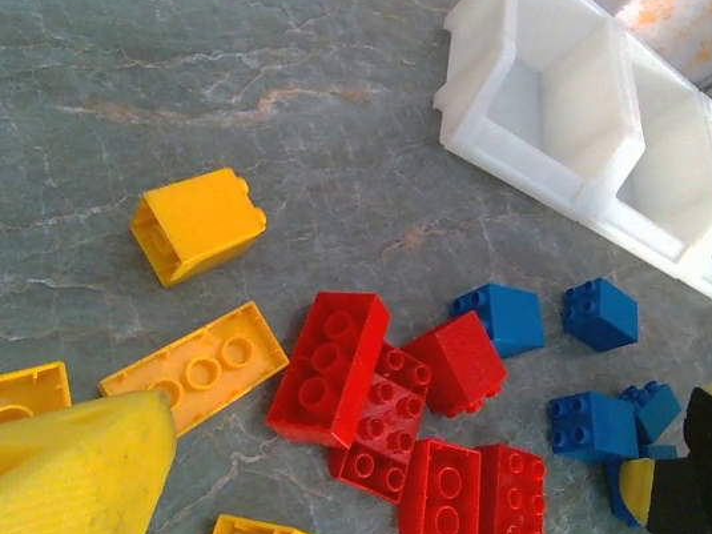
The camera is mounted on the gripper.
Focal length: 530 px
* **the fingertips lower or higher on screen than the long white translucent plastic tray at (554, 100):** lower
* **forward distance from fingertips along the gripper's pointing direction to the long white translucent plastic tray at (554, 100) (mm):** 382
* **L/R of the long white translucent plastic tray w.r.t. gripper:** right
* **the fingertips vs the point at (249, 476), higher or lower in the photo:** higher
